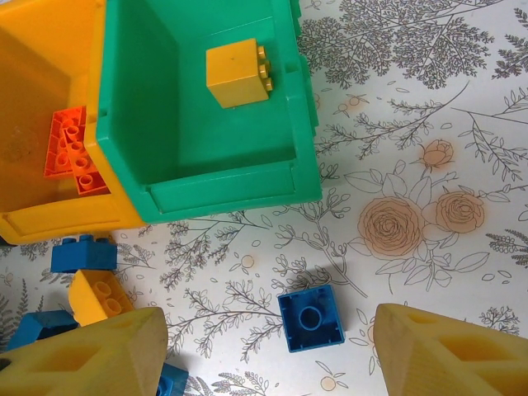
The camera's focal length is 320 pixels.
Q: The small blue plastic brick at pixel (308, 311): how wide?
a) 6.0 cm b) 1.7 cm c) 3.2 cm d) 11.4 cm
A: c)
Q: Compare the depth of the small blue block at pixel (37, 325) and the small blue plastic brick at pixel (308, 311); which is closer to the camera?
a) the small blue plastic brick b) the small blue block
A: a)
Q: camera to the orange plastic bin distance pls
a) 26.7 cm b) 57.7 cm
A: a)
